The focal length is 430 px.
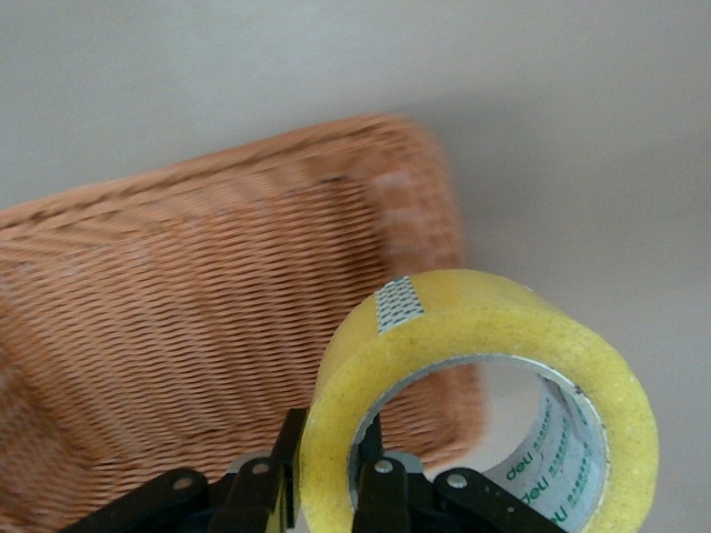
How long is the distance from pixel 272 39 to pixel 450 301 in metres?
0.198

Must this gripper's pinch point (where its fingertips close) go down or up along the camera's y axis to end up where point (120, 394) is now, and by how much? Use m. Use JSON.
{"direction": "down", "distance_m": 0.032}

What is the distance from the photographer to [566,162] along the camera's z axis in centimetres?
28.6

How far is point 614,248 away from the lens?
12.39 inches

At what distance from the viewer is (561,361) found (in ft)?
0.405

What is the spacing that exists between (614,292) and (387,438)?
0.207 m

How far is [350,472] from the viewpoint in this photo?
5.18 inches

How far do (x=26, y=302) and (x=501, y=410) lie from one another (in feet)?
1.210

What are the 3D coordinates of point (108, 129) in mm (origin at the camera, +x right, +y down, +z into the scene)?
(-149, -85, 254)

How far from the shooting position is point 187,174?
21.2 cm

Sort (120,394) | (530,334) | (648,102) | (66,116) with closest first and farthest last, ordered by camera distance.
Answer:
1. (530,334)
2. (66,116)
3. (648,102)
4. (120,394)

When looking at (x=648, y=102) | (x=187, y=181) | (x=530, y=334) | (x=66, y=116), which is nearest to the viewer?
(x=530, y=334)

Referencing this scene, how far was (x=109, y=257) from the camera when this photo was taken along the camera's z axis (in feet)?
0.931

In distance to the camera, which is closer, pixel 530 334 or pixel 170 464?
pixel 530 334

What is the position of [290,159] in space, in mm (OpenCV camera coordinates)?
(-35, -57, 218)

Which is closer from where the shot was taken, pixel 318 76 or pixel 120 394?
pixel 318 76

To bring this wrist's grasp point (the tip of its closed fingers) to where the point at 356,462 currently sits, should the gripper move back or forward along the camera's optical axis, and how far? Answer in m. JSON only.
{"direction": "back", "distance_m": 0.033}

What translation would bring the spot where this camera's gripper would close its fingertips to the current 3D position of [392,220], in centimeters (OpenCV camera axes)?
(3.1, -9.4, 10.5)

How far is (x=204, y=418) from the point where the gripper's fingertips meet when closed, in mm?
219

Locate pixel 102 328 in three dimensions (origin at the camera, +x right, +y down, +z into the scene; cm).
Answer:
(-18.2, 4.0, 30.4)

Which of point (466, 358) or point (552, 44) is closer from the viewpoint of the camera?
point (466, 358)

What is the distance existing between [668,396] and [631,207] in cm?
18.8

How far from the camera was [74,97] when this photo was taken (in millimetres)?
246

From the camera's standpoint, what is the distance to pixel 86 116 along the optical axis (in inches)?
9.85

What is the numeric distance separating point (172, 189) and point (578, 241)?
0.886ft

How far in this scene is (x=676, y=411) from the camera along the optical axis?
38.1 centimetres

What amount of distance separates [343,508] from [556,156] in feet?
0.827
